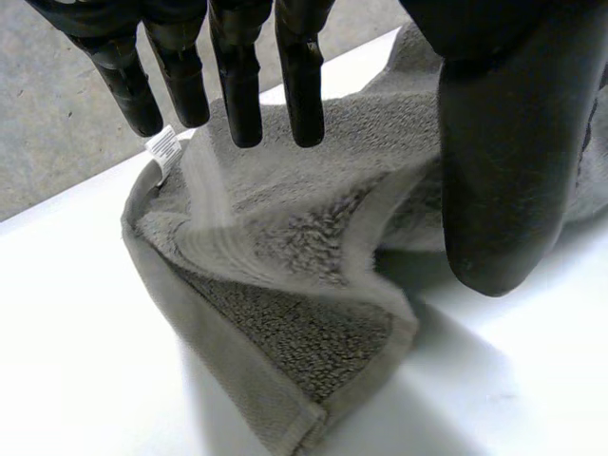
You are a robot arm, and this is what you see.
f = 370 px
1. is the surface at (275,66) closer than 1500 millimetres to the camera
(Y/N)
Y
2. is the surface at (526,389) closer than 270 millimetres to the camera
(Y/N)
Y
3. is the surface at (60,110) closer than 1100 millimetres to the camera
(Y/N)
Y
